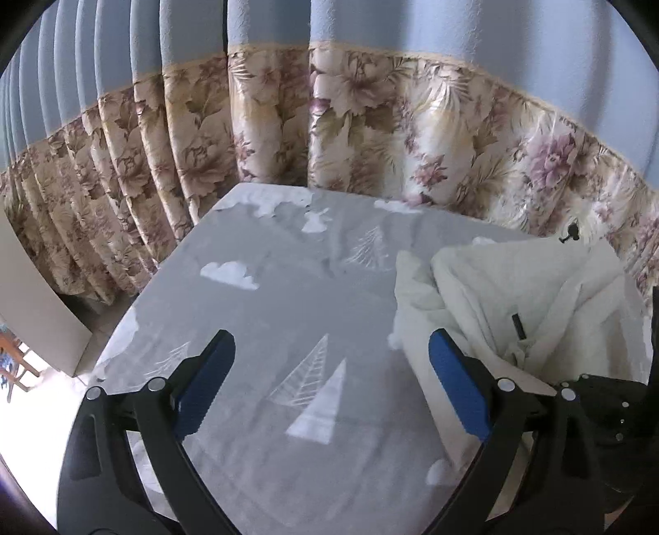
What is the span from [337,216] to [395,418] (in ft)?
0.909

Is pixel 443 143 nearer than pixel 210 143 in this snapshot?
Yes

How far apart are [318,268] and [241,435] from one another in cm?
19.5

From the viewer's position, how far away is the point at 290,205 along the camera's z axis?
1.256 ft

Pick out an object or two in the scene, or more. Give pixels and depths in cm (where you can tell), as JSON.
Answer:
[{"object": "grey printed bedsheet", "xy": [288, 288], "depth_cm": 27.2}, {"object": "white cabinet", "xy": [37, 312]}, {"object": "large cream-white garment", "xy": [514, 296]}]

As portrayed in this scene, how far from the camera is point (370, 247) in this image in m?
0.321

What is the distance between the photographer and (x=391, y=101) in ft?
1.247

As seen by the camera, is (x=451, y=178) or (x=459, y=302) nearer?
(x=459, y=302)

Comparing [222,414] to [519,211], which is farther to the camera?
[519,211]

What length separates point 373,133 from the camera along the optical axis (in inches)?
16.87

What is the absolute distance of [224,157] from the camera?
0.475m

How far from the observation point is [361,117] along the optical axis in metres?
0.394

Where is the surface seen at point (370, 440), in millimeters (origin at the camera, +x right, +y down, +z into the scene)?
(32, 140, 165)

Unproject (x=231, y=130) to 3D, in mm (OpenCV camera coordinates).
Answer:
(-203, -276, 446)

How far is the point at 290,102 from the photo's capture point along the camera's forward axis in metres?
0.395

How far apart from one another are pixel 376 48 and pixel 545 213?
0.456 metres

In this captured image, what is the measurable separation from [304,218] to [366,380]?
240mm

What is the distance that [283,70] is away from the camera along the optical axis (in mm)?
339
